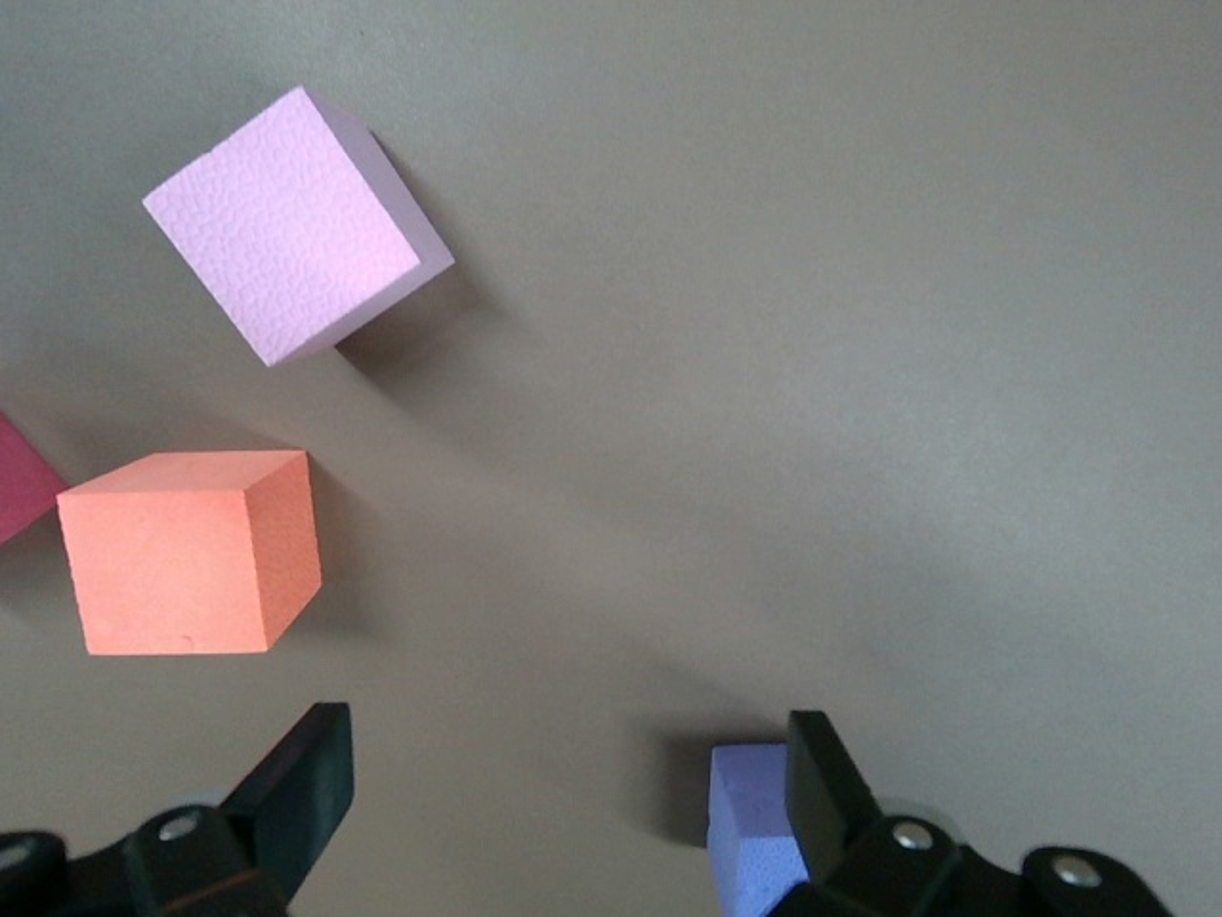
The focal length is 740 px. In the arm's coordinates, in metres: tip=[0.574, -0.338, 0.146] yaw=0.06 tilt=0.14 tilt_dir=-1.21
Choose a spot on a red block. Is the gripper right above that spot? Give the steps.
Red block: at (31, 486)
Spot straight below the gripper: (577, 534)
Error right in the picture ≈ -0.212 m
Error up in the picture ≈ 0.030 m
Picture right, in the arm's axes = (cos(yaw), sin(yaw)) = (cos(0.06), sin(0.06)) = (0.998, 0.060)
Picture up, in the arm's axes = (-sin(yaw), cos(yaw)) = (-0.060, 0.998)
Move = error right · picture right + error up · picture up = -0.212 · (0.998, 0.060) + 0.030 · (-0.060, 0.998) = (-0.213, 0.017) m
New position = tip + move = (0.574, -0.338) + (-0.213, 0.017) = (0.361, -0.321) m
Distance to move = √((-0.213)² + 0.017²) = 0.214 m
Lined up (within 0.02 m)? 0.214 ≥ 0.02, so no
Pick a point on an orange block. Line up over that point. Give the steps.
Orange block: at (193, 545)
Spot straight below the gripper: (577, 534)
Error right in the picture ≈ -0.127 m
Error up in the picture ≈ 0.019 m
Picture right, in the arm's axes = (cos(yaw), sin(yaw)) = (cos(0.06), sin(0.06)) = (0.998, 0.060)
Picture up, in the arm's axes = (-sin(yaw), cos(yaw)) = (-0.060, 0.998)
Move = error right · picture right + error up · picture up = -0.127 · (0.998, 0.060) + 0.019 · (-0.060, 0.998) = (-0.128, 0.011) m
New position = tip + move = (0.574, -0.338) + (-0.128, 0.011) = (0.446, -0.327) m
Distance to move = √((-0.128)² + 0.011²) = 0.128 m
Lined up before moving (within 0.02 m)? 0.128 ≥ 0.02, so no
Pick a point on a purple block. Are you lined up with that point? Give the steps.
Purple block: at (294, 220)
Spot straight below the gripper: (577, 534)
Error right in the picture ≈ -0.081 m
Error up in the picture ≈ 0.122 m
Picture right, in the arm's axes = (cos(yaw), sin(yaw)) = (cos(0.06), sin(0.06)) = (0.998, 0.060)
Picture up, in the arm's axes = (-sin(yaw), cos(yaw)) = (-0.060, 0.998)
Move = error right · picture right + error up · picture up = -0.081 · (0.998, 0.060) + 0.122 · (-0.060, 0.998) = (-0.088, 0.117) m
New position = tip + move = (0.574, -0.338) + (-0.088, 0.117) = (0.486, -0.221) m
Distance to move = √((-0.088)² + 0.117²) = 0.146 m
Lined up (within 0.02 m)? 0.146 ≥ 0.02, so no
